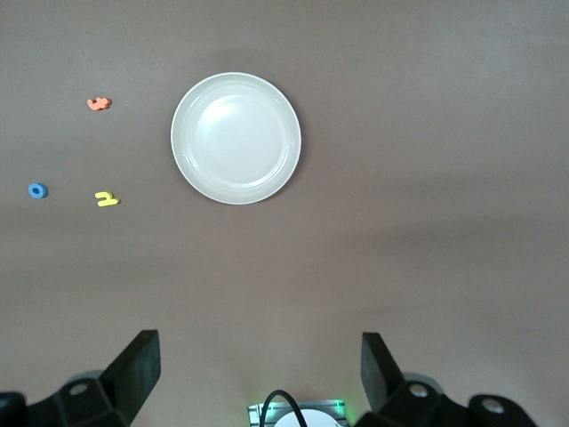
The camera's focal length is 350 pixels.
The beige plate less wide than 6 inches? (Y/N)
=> N
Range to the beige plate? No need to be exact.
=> About 21 inches
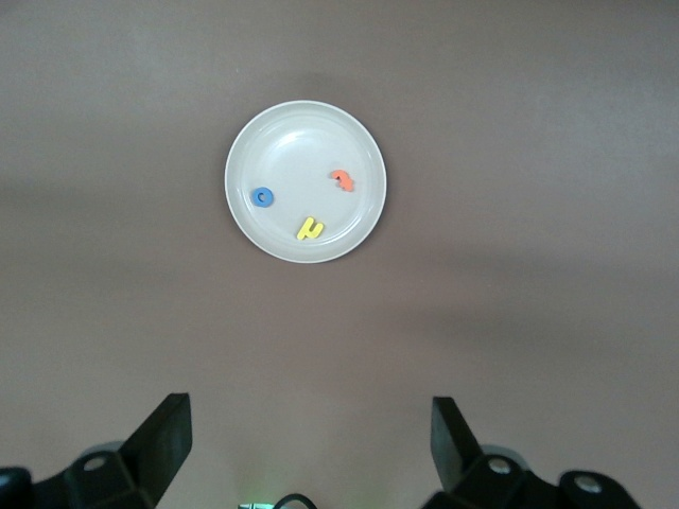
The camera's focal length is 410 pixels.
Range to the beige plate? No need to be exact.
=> About 20 inches
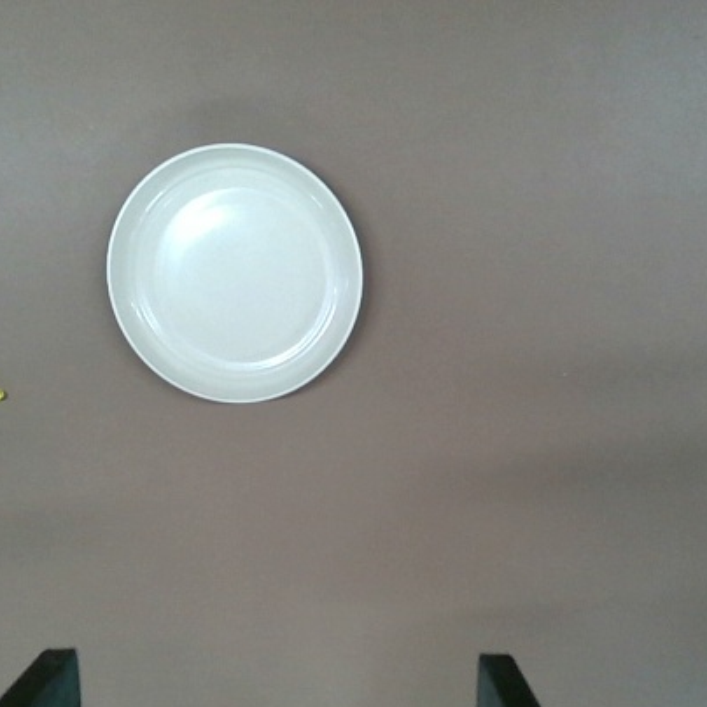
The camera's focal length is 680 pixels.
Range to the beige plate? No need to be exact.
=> About 22 inches
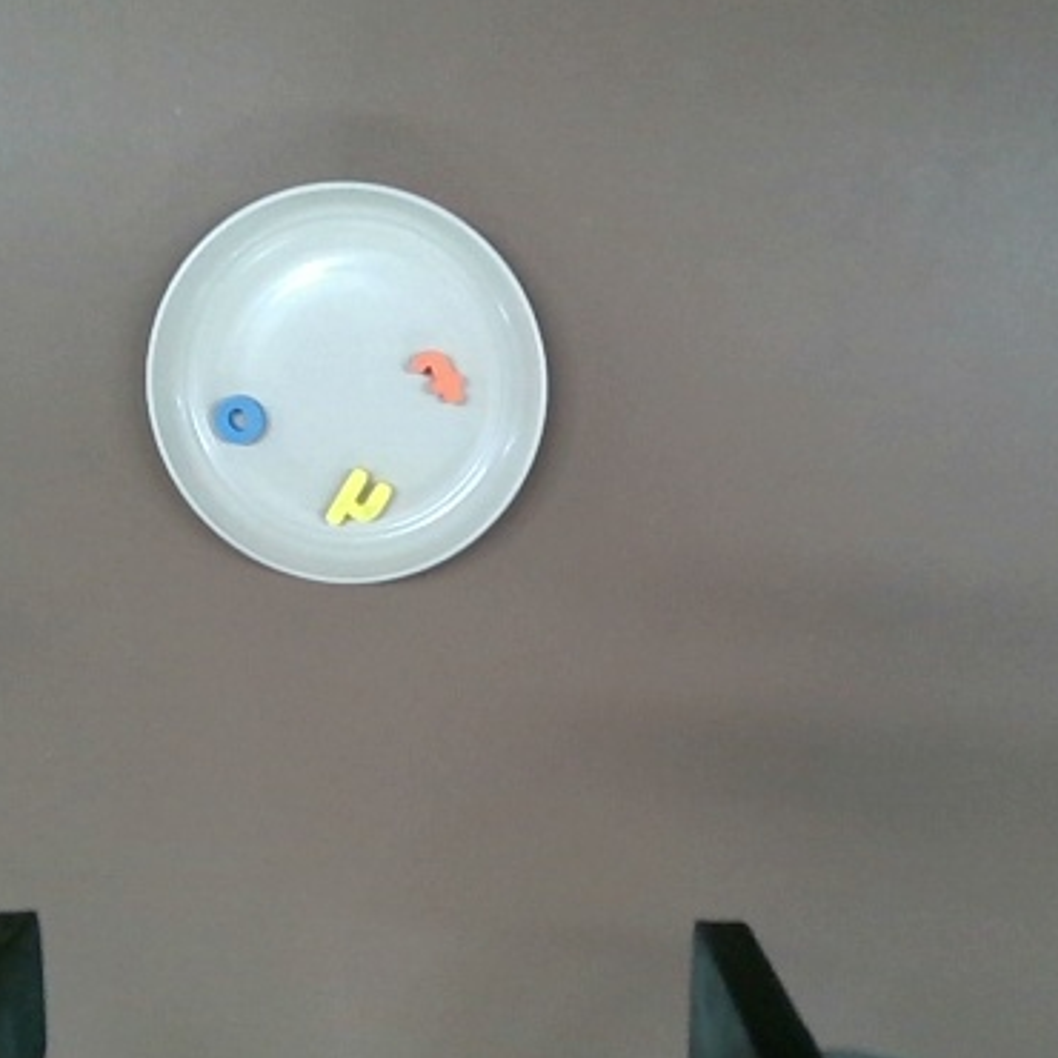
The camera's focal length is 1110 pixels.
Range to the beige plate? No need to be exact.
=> About 22 inches
